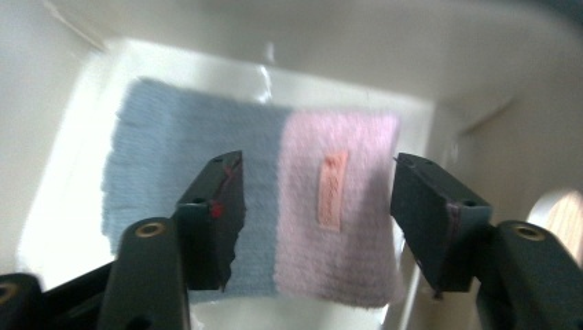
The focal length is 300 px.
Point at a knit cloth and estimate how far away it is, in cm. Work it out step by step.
Pixel: (334, 264)
Edges: (338, 113), (338, 301)
Size in the image = 301 - 113 = 188 px
True size ≈ 8.1 cm
Distance from the camera = focal length · true size / size in the image = 300 · 8.1 / 188 = 12.9 cm
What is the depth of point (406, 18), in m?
0.110
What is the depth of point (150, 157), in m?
0.158
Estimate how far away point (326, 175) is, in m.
0.128
